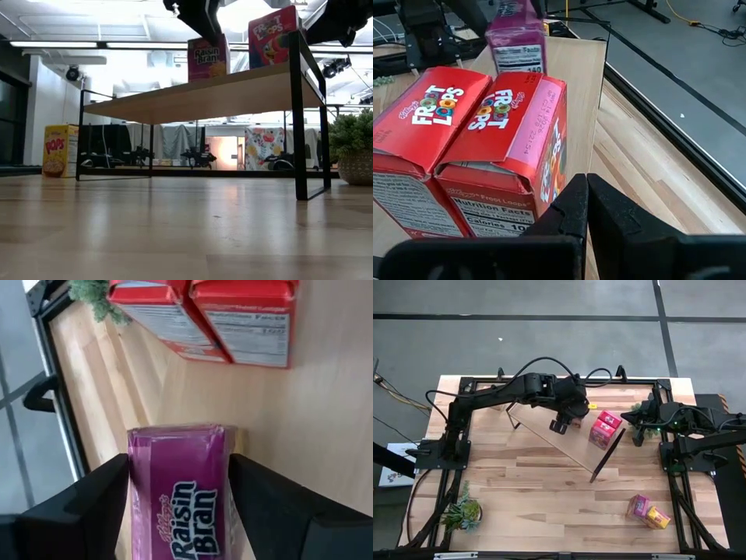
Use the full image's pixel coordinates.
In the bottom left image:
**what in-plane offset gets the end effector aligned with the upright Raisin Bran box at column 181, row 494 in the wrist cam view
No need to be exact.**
Roughly 2 millimetres to the left and 1 millimetre down.

